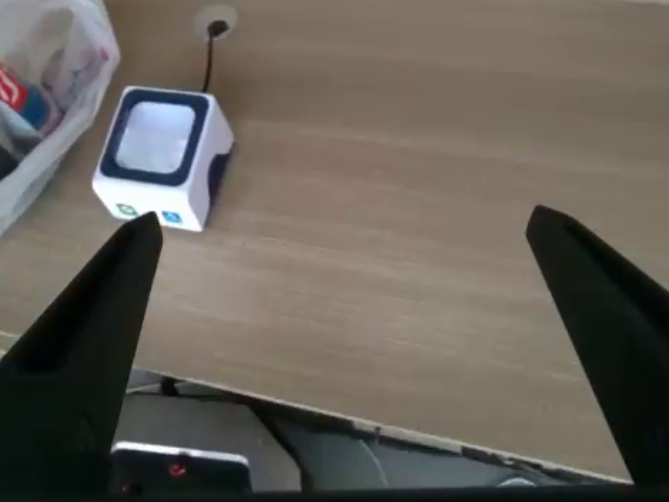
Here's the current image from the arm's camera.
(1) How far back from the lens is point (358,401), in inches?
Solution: Around 14.2in.
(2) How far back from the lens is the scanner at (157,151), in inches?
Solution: Around 15.3in.
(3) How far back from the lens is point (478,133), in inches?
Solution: Around 18.9in.
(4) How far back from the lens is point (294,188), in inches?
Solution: Around 17.4in.
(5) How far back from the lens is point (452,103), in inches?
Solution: Around 19.6in.
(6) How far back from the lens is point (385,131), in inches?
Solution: Around 18.8in.
